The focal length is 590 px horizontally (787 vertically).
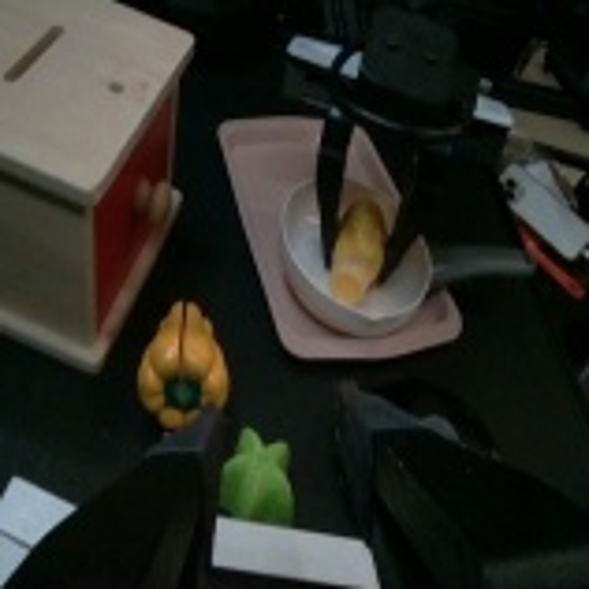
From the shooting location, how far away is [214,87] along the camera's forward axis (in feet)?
1.796

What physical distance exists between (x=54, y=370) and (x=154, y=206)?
93mm

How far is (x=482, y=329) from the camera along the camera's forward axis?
17.60 inches

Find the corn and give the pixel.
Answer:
(352, 259)

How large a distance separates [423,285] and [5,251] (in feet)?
0.877

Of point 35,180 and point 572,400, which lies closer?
point 35,180

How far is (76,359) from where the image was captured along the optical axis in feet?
1.085

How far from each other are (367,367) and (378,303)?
39mm

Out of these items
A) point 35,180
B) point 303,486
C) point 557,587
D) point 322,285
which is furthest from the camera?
point 322,285

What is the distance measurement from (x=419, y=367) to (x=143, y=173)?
0.210 m

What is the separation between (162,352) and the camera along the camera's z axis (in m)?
0.313

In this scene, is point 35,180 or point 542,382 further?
point 542,382

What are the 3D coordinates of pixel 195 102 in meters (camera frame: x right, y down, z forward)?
(-0.089, -0.129, 0.526)

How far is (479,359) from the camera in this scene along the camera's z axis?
428mm

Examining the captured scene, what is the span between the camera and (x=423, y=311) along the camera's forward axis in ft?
1.422

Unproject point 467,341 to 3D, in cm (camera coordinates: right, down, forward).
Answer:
(12.8, 2.6, 43.6)

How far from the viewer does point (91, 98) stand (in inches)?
11.88

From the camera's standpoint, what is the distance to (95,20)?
34.5 centimetres
